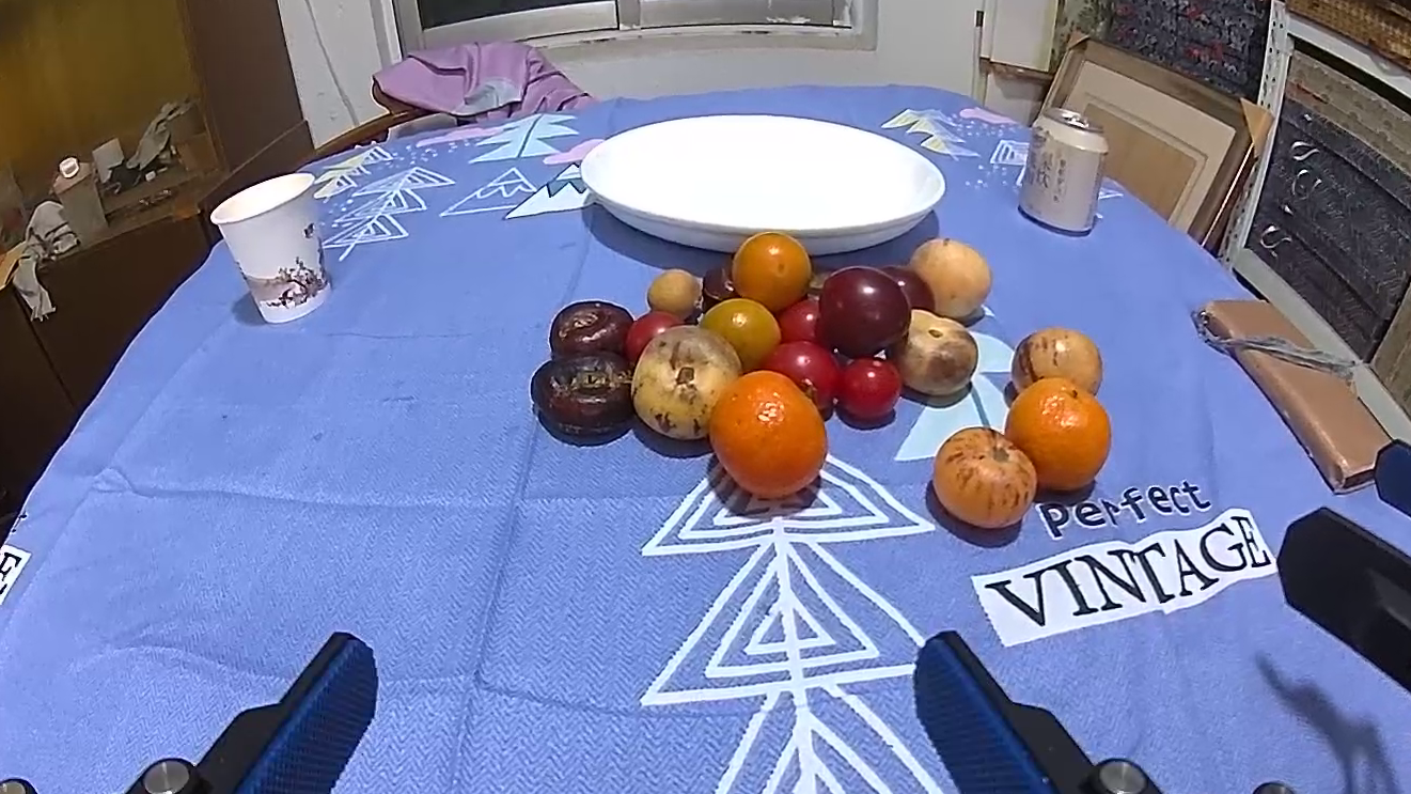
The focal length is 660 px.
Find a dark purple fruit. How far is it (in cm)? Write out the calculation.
Location: (579, 397)
Opposite edges: (580, 355), (582, 437)
Span in the image = √((582 − 580)² + (437 − 355)²) = 82 px
Actual span ≈ 3.7 cm
Distance from the camera = focal length × actual span ÷ span in the image = 660 × 3.7 ÷ 82 = 29.8 cm
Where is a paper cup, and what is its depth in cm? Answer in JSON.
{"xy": [265, 223], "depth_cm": 33.7}
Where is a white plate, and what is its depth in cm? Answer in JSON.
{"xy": [709, 180], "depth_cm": 47.4}
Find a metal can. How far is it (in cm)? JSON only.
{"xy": [1066, 151], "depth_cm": 37.3}
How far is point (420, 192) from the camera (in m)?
0.529
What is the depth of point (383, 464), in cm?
27.6
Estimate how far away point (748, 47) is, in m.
1.309
